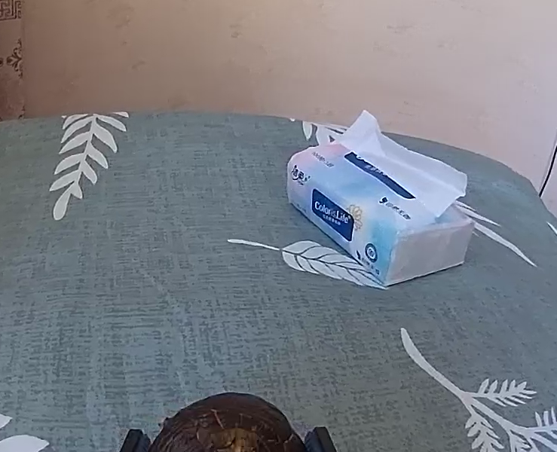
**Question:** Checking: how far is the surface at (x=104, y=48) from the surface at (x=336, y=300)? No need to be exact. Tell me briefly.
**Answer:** ~92 cm

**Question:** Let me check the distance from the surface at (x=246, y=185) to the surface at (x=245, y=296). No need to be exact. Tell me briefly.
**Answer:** Best guess: 14 cm.

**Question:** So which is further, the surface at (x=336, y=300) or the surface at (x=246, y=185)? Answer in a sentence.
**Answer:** That's the surface at (x=246, y=185).

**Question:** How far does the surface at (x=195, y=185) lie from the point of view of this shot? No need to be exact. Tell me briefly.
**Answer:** About 38 cm from the camera.

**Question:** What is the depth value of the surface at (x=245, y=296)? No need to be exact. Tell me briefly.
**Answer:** Roughly 27 cm from the viewpoint.

